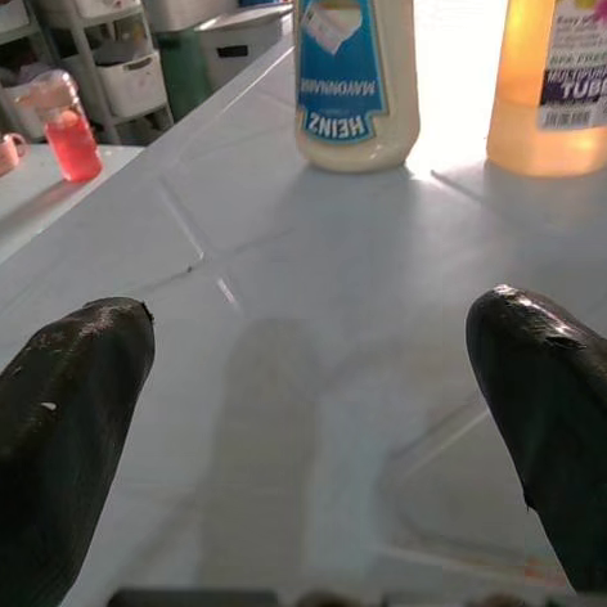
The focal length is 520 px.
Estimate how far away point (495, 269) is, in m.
0.178
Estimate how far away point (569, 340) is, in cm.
7.4
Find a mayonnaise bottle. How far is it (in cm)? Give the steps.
Location: (358, 80)
Edges: (296, 82), (415, 80)
Size in pixels = sqrt((415 - 296)^2 + (82 - 80)^2) = 119 px
Actual size: about 5.3 cm
Distance from the camera = focal length * actual size / size in pixels = 520 * 5.3 / 119 = 23.2 cm
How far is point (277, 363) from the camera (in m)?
0.155
